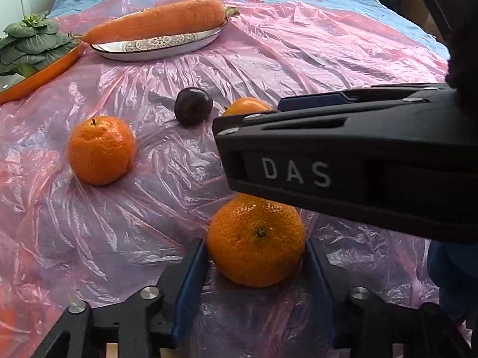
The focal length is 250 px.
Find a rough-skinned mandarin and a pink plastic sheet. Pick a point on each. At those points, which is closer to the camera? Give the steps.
Rough-skinned mandarin: at (256, 245), depth ≈ 9.9 cm
Pink plastic sheet: at (153, 206), depth ≈ 13.0 cm
Compare the depths: 9.9 < 13.0
Answer: rough-skinned mandarin
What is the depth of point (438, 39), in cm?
120.7
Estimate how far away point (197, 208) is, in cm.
13.3
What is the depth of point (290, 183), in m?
0.060
